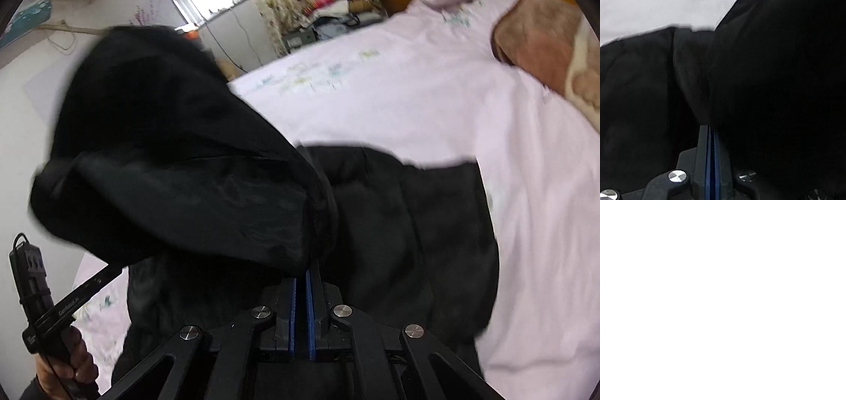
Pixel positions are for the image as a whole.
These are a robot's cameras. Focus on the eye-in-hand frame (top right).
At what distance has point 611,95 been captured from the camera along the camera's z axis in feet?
0.557

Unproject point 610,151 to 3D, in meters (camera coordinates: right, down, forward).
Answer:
(-0.084, 0.042, 0.153)

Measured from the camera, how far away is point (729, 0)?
19.75 inches

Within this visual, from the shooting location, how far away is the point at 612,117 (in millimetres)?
164

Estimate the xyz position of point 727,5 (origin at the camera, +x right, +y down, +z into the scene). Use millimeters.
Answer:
(13, -214, 482)

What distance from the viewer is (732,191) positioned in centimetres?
8.1

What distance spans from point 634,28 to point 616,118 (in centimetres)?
21.4

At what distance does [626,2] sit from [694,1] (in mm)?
148

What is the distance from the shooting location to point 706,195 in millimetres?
79

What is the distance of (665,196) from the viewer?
0.071m

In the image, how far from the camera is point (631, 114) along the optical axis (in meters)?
0.167

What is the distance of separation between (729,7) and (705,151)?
44.3 centimetres

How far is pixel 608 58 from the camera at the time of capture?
190mm

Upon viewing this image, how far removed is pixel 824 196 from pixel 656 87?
0.485ft

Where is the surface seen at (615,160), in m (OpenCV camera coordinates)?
(-0.079, 0.047, 0.150)

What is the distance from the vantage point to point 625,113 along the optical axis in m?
0.167
